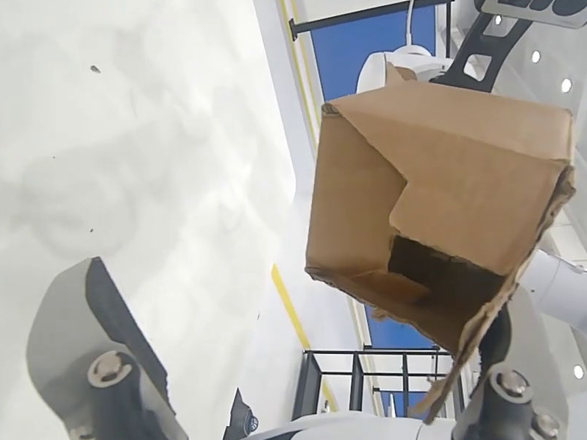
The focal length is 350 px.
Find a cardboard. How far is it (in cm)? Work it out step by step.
Position in the image: (438, 192)
Edge pixels: (318, 155), (518, 277)
Size in the image = √((518 − 318)² + (277 − 155)²) = 234 px
True size ≈ 7.5 cm
Distance from the camera = focal length × true size / size in the image = 350 × 7.5 / 234 = 11.2 cm
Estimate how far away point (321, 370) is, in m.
2.777
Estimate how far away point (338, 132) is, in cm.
11.8
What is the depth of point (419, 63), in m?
0.305
